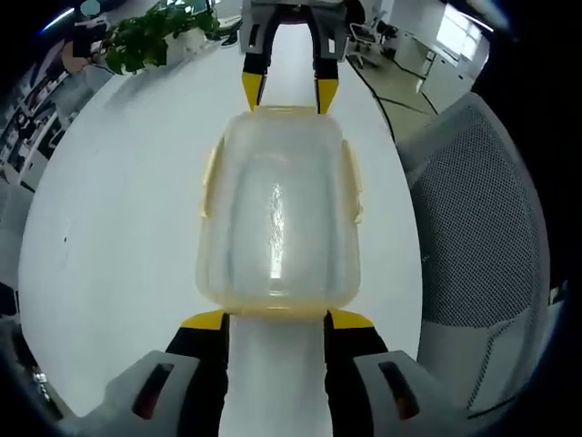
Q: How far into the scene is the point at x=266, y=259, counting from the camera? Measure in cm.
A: 17.8
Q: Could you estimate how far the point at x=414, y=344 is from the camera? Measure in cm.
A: 15.4
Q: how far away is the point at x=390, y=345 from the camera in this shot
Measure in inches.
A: 6.2
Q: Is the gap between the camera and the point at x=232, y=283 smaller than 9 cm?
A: Nope.
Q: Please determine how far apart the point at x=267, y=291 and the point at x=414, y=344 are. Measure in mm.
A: 188
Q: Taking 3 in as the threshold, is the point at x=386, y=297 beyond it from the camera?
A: Yep.
